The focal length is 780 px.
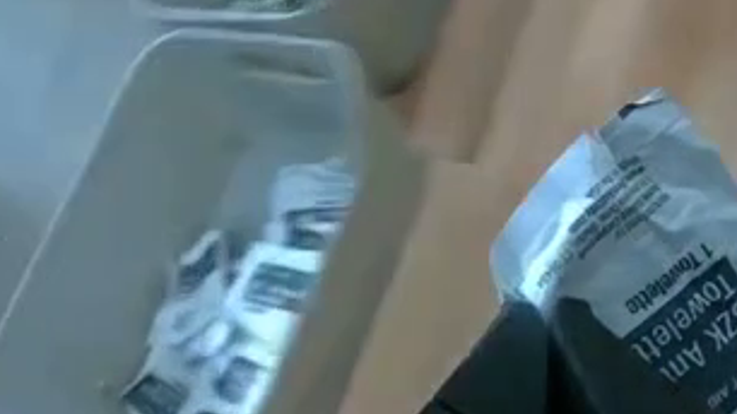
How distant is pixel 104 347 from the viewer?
0.408 metres

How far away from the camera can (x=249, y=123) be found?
443 mm

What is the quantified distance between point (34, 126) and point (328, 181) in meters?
2.172

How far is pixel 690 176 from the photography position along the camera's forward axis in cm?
10.5

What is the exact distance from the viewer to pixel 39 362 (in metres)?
0.383

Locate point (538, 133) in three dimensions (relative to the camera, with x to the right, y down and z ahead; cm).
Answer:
(8.0, -3.4, 35.9)

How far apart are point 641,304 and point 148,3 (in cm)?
37.2

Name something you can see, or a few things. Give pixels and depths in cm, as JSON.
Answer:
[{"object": "squarish white sachet", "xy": [675, 294], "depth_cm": 10.3}]

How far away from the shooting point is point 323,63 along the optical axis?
1.139ft

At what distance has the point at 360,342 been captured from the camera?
35.7 cm

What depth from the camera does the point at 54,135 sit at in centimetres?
227.9

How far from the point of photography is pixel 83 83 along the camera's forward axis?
2323 mm

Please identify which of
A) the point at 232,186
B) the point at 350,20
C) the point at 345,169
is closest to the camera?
the point at 350,20

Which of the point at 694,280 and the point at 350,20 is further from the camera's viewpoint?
the point at 350,20

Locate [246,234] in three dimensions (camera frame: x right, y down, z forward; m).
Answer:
(-0.062, 0.015, 0.423)

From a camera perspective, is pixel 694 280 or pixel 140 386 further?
pixel 140 386

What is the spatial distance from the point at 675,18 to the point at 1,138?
2.393 metres

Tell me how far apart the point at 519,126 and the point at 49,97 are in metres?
2.257
